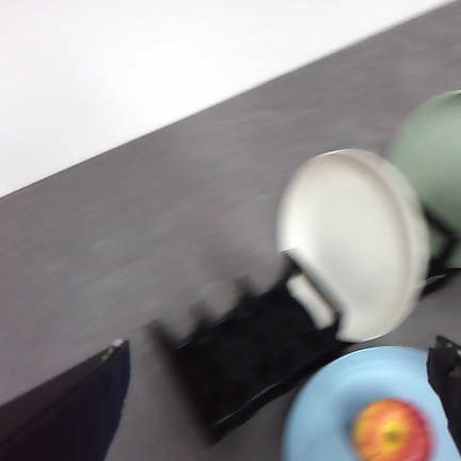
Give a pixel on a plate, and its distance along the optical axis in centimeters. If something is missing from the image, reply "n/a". 321,455, 48.6 cm
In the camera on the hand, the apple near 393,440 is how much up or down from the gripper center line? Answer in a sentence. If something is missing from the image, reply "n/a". The gripper's vertical error to the apple near 393,440, expressed in its own frame, is 23.1 cm down.
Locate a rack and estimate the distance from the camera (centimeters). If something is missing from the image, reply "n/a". 252,358, 54.0 cm
